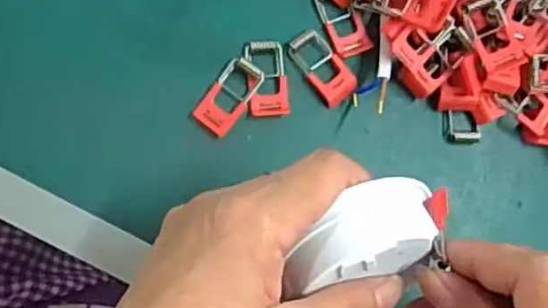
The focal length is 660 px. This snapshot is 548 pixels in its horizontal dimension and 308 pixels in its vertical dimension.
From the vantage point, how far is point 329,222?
0.776 ft

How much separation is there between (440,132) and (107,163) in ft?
0.529

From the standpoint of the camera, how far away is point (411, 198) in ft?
0.849

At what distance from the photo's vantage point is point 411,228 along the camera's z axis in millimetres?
247

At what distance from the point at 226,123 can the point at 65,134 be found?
7.3cm

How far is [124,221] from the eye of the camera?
11.54 inches

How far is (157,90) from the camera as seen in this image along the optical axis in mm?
305

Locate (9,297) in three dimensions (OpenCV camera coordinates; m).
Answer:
(-0.171, 0.093, 0.414)

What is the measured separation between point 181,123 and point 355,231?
0.108 meters

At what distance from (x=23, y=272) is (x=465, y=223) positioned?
0.942 ft

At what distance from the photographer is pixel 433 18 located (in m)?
0.308

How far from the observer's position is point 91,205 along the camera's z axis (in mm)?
291

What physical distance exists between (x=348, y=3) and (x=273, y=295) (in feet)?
0.533

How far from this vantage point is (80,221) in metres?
0.289

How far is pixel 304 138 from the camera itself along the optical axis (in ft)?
1.040

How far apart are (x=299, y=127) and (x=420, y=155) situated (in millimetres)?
62

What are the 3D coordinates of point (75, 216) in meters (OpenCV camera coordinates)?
(-0.088, 0.028, 0.289)

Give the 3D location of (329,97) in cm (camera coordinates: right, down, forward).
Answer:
(2.6, -2.6, 31.9)
